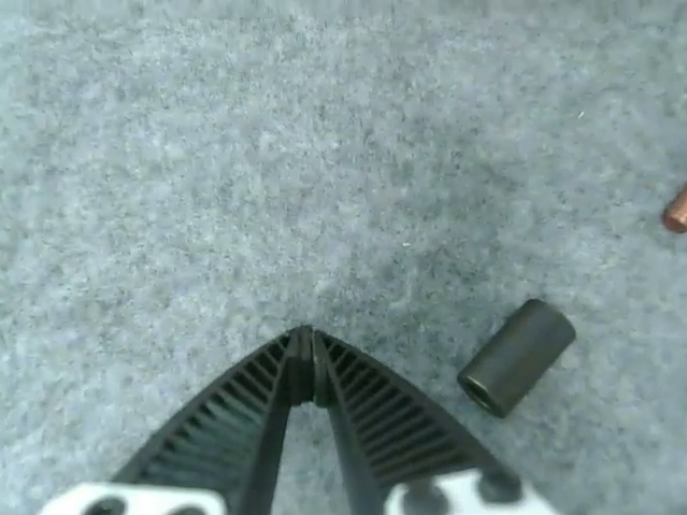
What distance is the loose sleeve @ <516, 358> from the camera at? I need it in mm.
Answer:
142
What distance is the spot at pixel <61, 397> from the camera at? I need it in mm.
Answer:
148
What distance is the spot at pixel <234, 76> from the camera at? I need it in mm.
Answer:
183
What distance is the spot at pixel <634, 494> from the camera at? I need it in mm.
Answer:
146
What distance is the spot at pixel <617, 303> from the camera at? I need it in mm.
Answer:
163
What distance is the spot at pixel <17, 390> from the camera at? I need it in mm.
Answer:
148
